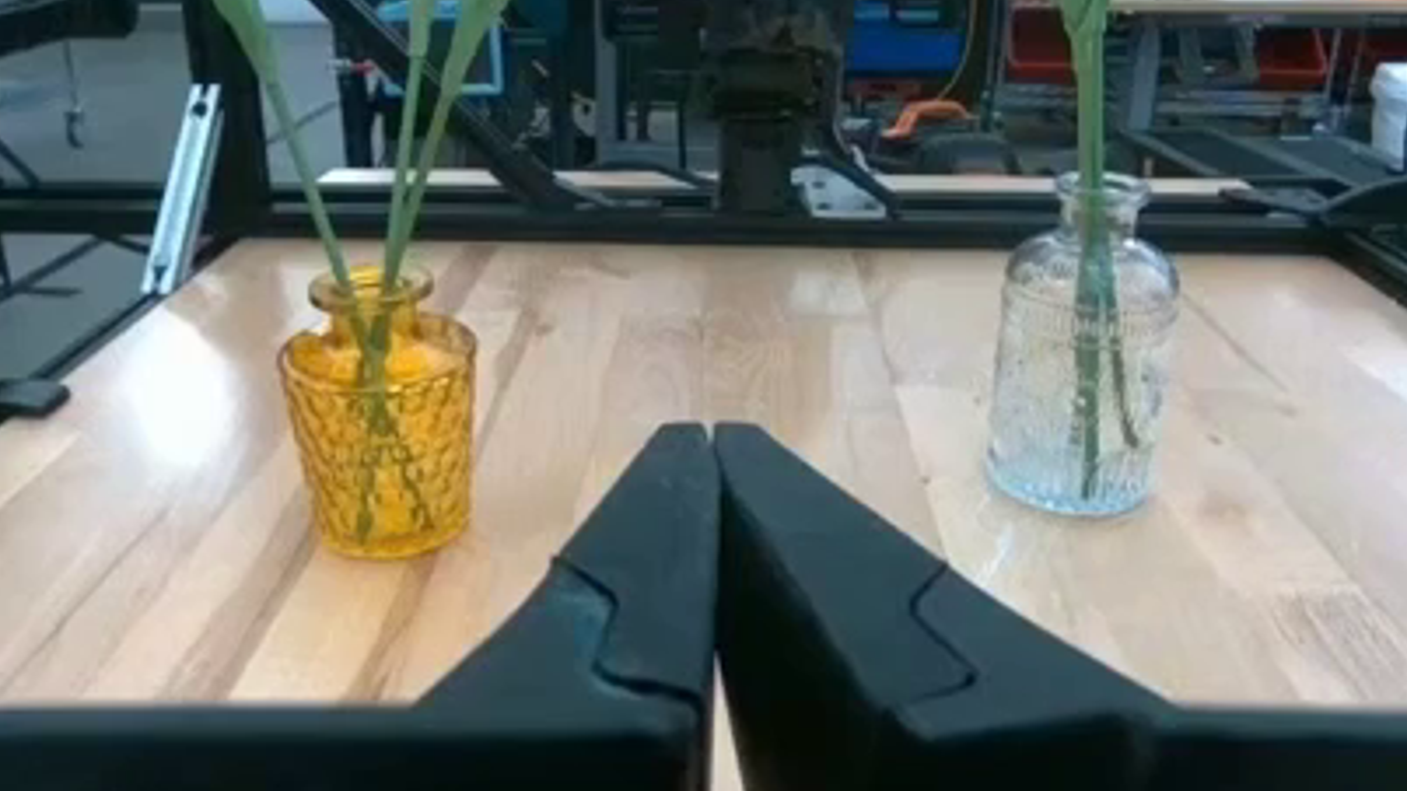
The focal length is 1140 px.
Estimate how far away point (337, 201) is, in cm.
80.8
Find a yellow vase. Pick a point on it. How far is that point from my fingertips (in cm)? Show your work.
Where the fingertips would meet: pixel (717, 464), depth ≈ 10.9 cm
Yellow vase: pixel (379, 372), depth ≈ 40.3 cm
Ahead = object depth - fingertip depth = 40.3 - 10.9 = 29.4 cm
Right of the fingertips ≈ -9.2 cm
Down from the fingertips ≈ 1.8 cm
Straight-line distance = √(ahead² + right² + down²) = √(29.4² + (-9.2)² + 1.8²) = 30.9 cm
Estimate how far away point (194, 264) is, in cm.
72.6
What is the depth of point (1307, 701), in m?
0.337
